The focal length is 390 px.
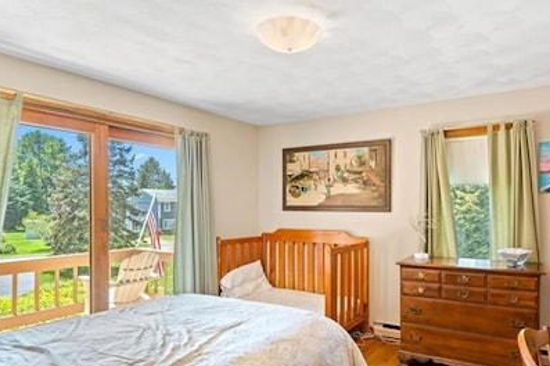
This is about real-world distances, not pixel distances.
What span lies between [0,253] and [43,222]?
0.32 metres

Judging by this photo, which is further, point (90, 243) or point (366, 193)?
point (366, 193)

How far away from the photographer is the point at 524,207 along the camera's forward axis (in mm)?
2891

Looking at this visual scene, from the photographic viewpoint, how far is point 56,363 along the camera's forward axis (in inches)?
69.9

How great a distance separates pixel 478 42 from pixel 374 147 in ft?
5.57

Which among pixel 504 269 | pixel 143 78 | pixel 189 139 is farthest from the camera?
pixel 189 139

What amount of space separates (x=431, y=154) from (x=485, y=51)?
1.20 metres

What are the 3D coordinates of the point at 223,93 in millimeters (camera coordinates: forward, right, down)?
(3550, -417, -765)

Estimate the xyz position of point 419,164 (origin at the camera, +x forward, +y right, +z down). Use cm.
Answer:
(361, 141, -18)

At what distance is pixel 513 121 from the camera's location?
3044 millimetres

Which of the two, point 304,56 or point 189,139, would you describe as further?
point 189,139

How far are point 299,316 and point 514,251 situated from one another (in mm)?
1795

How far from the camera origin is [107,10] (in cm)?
218

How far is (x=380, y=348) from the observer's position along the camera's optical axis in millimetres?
3455

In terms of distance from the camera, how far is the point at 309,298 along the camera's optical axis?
3643 millimetres

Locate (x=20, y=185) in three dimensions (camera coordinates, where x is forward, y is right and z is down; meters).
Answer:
(2.94, -1.73, 0.03)

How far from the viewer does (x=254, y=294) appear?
390 cm

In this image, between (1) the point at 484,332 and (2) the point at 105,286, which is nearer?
(1) the point at 484,332

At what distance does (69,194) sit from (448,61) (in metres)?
2.96

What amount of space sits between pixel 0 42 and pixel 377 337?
376 centimetres

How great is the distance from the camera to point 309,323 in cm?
217

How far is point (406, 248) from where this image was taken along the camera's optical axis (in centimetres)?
363

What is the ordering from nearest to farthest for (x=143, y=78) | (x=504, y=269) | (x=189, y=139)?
(x=504, y=269)
(x=143, y=78)
(x=189, y=139)
